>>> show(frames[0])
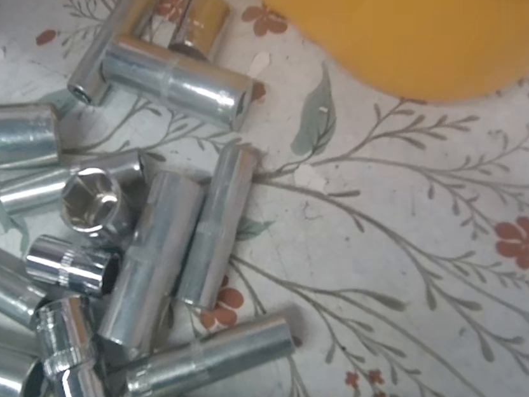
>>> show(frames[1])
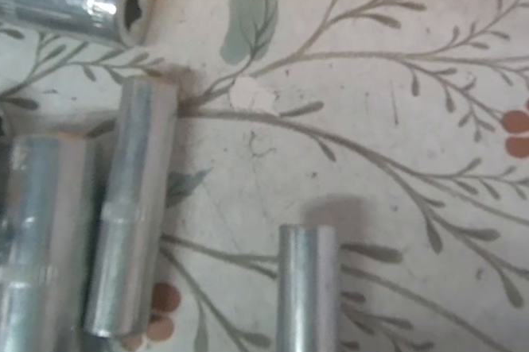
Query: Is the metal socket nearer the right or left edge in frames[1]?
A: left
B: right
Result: A
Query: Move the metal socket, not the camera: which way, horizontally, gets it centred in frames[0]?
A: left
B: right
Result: B
